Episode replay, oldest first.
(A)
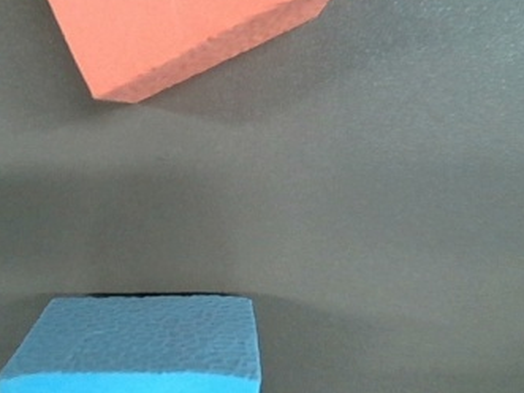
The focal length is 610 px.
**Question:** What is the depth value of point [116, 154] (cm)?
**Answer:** ~18.5 centimetres.

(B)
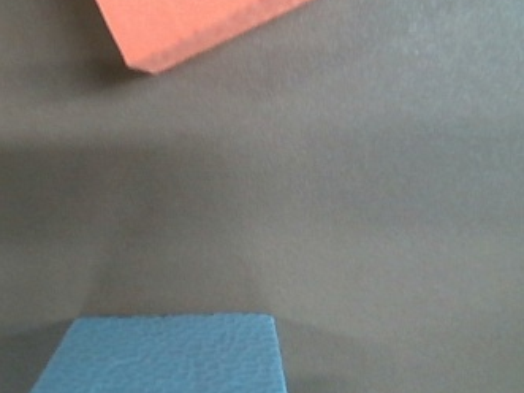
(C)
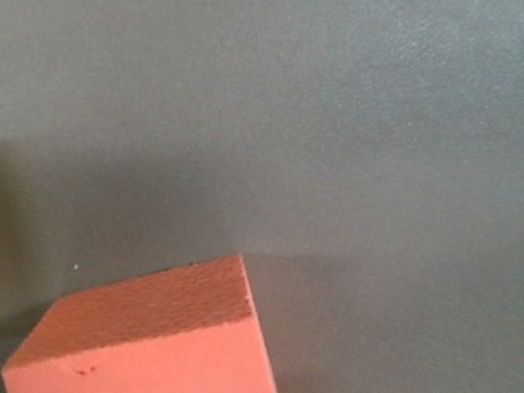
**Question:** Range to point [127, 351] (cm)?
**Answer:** ~13.4 centimetres.

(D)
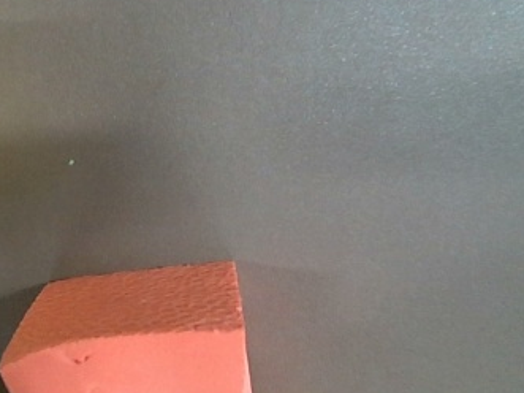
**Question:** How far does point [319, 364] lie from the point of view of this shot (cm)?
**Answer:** ~20.4 centimetres.

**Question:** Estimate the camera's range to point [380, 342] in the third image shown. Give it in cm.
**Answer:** ~19.9 centimetres.

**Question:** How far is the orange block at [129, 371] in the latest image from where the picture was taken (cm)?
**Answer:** ~13.2 centimetres.

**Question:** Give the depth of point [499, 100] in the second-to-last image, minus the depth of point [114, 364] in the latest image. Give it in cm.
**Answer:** 6.1 centimetres.

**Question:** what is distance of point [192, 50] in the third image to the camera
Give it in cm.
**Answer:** ~18.4 centimetres.

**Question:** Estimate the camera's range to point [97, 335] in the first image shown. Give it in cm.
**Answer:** ~14.6 centimetres.

